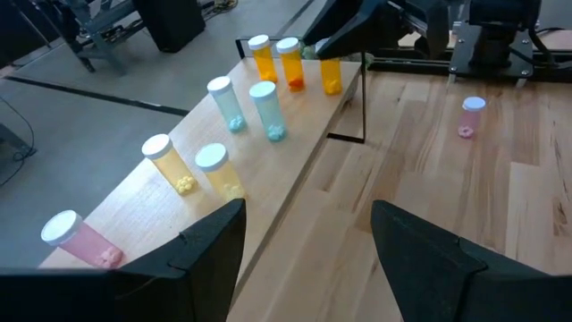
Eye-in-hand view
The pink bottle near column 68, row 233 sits 20.3 centimeters from the gripper's fingertips.
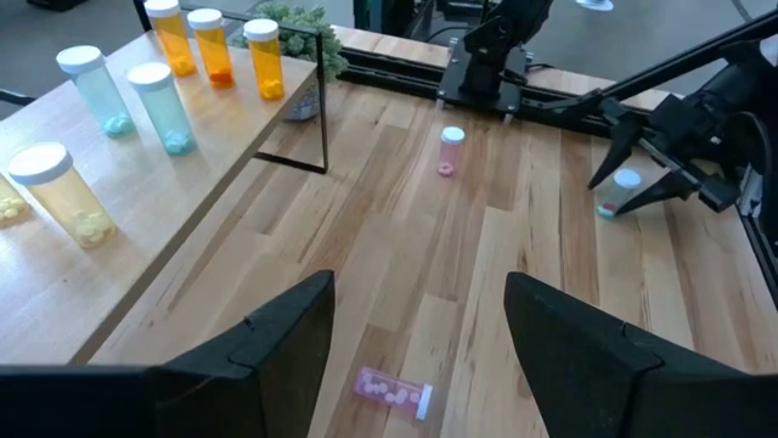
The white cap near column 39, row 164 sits 21.4 centimeters from the gripper's fingertips.
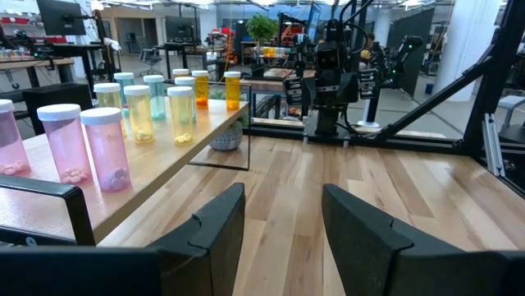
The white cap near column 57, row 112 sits 18.2 centimeters from the gripper's fingertips.
